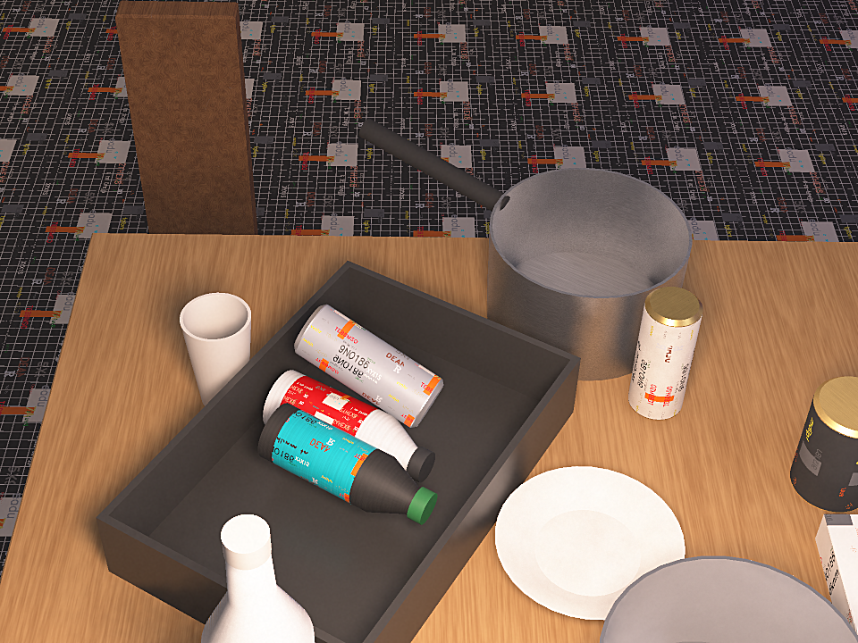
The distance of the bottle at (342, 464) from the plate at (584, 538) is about 23 cm.
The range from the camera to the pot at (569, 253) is 149 cm.
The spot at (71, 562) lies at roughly 119 cm from the camera.
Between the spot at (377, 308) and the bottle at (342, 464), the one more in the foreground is the bottle at (342, 464).
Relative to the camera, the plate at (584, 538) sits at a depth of 121 cm.
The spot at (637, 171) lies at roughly 292 cm from the camera.
